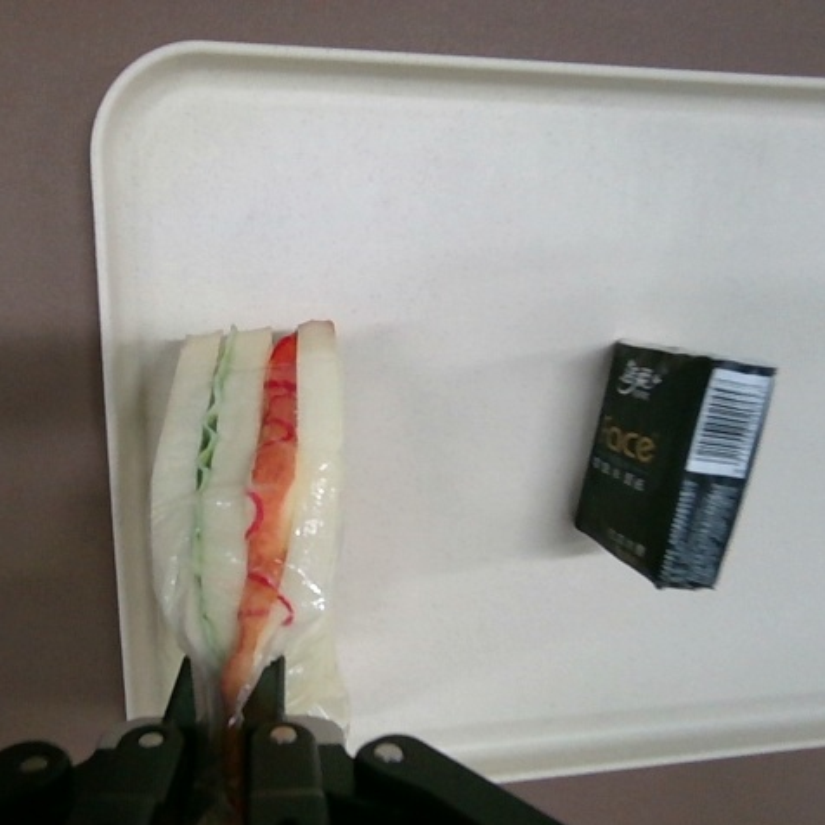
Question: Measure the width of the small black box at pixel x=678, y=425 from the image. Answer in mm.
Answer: Best guess: 54 millimetres.

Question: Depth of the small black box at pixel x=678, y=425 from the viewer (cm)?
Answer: Approximately 20.7 centimetres.

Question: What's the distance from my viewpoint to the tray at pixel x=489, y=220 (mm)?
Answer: Close to 235 millimetres.

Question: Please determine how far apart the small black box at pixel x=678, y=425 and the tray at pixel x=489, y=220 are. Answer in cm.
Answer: Straight line: 9.3 centimetres.

